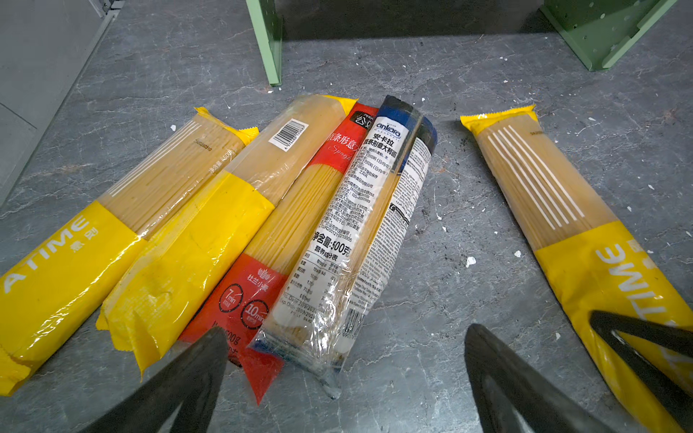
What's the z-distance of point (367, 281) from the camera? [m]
Depth: 0.204 meters.
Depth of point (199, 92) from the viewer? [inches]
Looks like 13.2 inches.
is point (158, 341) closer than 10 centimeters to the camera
No.
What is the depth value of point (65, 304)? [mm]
Maybe 195 millimeters.
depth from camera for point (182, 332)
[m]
Its depth is about 0.195 meters.
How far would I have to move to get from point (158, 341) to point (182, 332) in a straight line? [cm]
My estimate is 1.6 centimeters.
